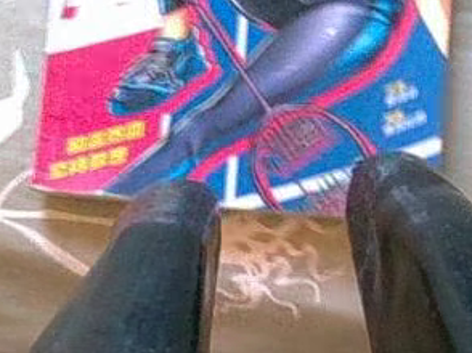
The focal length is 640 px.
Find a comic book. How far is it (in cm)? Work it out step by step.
Location: (249, 16)
Edge pixels: (48, 23), (447, 42)
Size in pixels = sqrt((447 - 48)^2 + (42 - 23)^2) = 399 px
Physical size ≈ 14.8 cm
Depth = focal length * physical size / size in pixels = 640 * 14.8 / 399 = 23.7 cm
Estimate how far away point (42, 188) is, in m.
0.236
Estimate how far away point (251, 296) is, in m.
0.245
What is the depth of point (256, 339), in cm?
25.4
